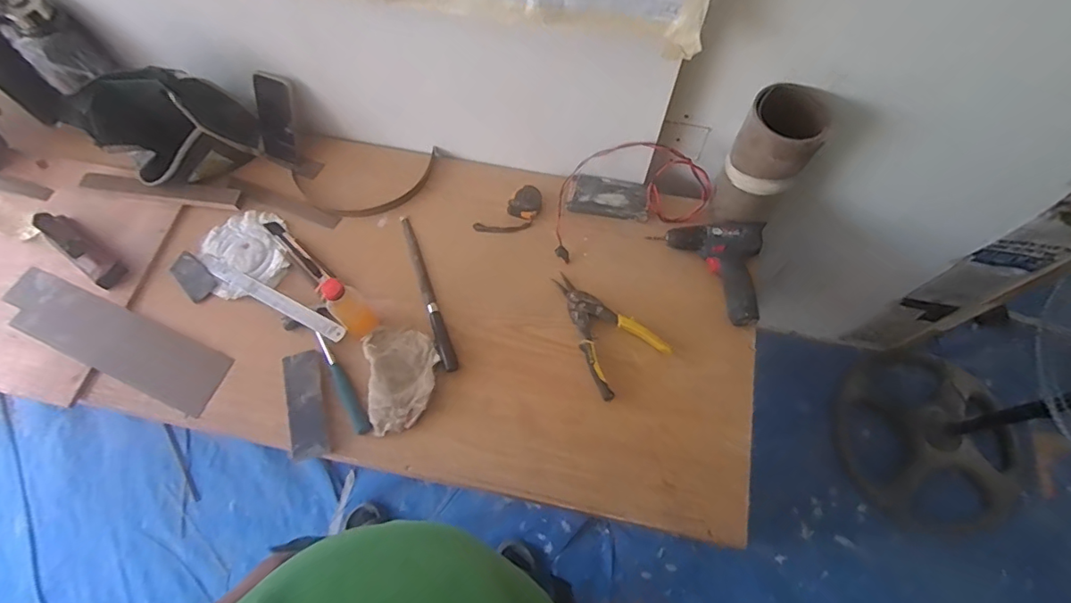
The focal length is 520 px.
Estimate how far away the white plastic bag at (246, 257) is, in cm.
97.8
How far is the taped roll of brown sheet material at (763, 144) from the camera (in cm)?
86.2
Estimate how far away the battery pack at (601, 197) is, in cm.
98.9
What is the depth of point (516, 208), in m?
0.965
